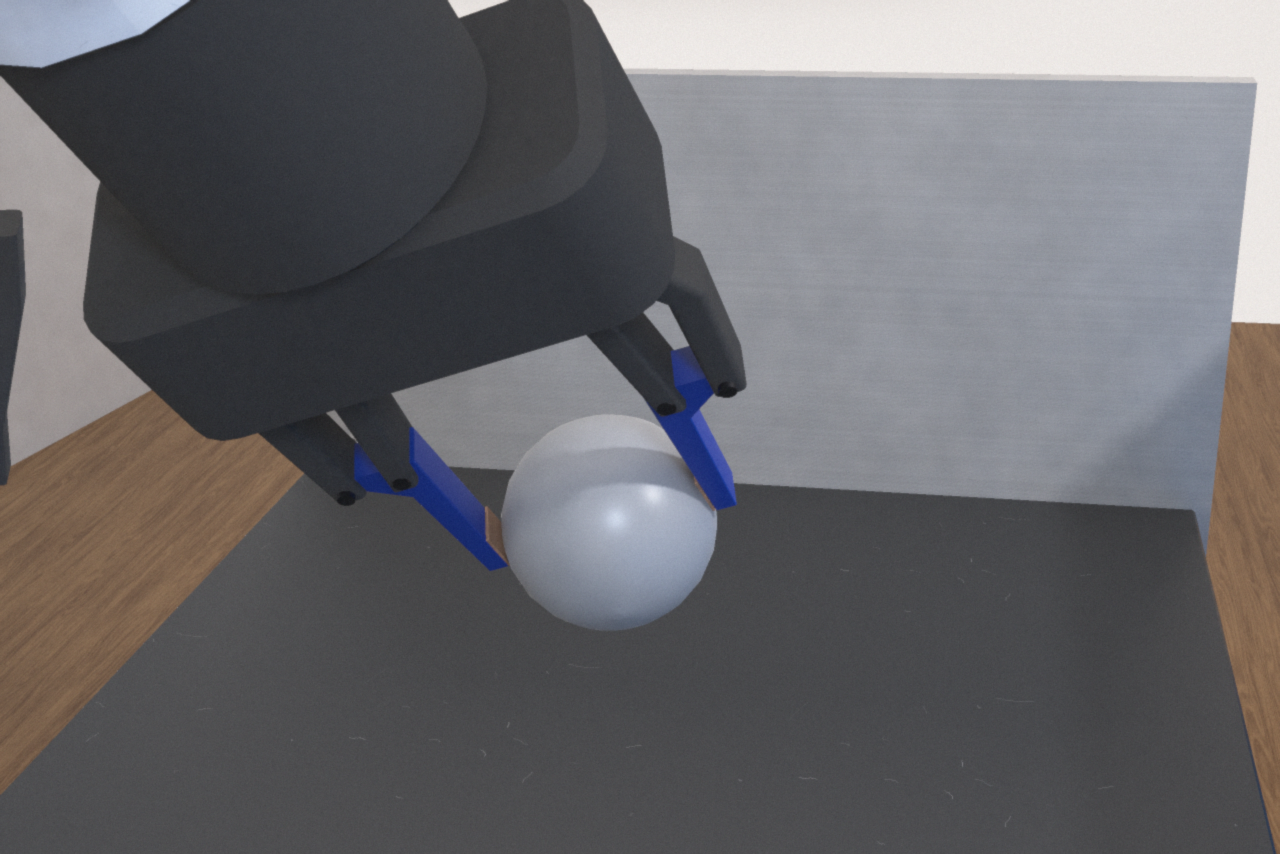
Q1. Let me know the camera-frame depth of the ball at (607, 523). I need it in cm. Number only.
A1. 43.3

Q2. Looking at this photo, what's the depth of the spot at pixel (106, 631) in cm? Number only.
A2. 286.1

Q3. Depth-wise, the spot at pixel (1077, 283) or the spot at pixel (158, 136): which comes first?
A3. spot at pixel (158, 136)

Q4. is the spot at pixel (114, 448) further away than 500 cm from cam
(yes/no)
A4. No

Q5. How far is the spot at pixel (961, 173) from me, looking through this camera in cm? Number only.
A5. 113.3

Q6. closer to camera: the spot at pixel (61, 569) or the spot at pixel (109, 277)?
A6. spot at pixel (109, 277)

